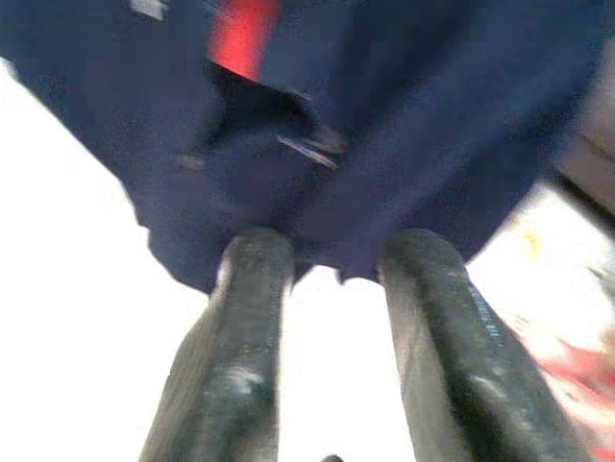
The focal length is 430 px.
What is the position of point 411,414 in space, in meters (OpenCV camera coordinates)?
(0.017, 0.031, 0.070)

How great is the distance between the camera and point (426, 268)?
0.078 metres

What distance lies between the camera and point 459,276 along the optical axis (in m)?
0.076

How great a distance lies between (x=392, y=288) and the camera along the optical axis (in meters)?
0.086

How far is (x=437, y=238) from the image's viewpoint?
9.0 centimetres

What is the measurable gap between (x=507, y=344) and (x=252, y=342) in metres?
0.038

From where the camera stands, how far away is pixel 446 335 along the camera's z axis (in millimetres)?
64

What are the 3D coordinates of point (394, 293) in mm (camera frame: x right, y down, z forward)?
(18, 13, 85)

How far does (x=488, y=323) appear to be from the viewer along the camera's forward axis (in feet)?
0.214

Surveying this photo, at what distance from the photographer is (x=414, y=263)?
0.081 m

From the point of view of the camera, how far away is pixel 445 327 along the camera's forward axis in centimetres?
6.5

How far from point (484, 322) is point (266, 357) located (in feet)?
0.111

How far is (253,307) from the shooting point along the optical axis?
6.8 cm

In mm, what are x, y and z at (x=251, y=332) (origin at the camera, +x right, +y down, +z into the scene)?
(-8, 15, 63)
